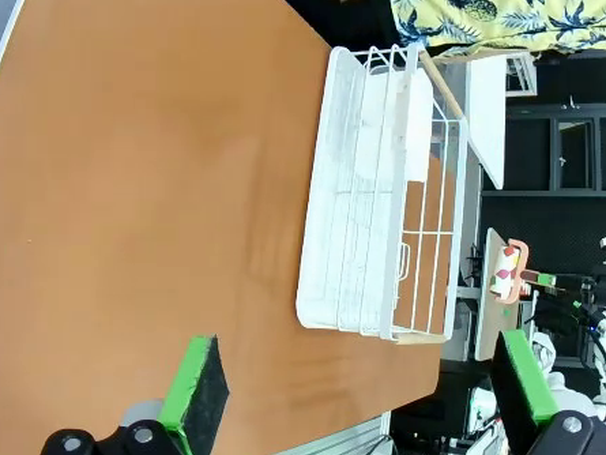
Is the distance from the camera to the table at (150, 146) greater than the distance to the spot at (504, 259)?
No.
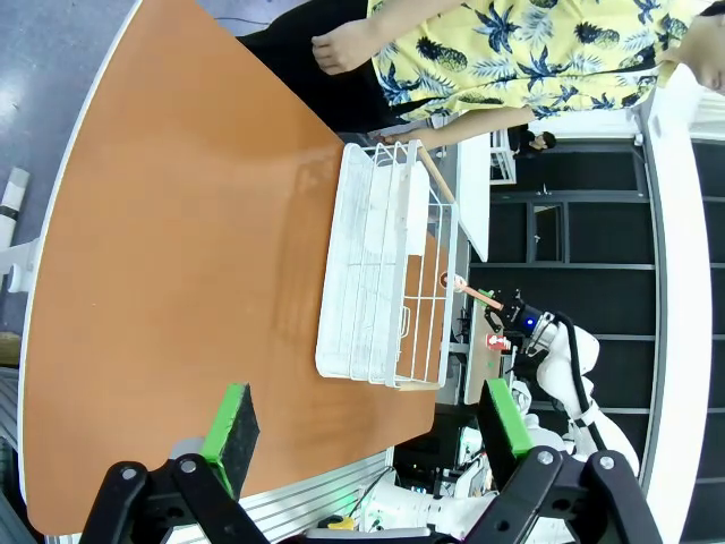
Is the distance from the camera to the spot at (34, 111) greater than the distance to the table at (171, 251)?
Yes.
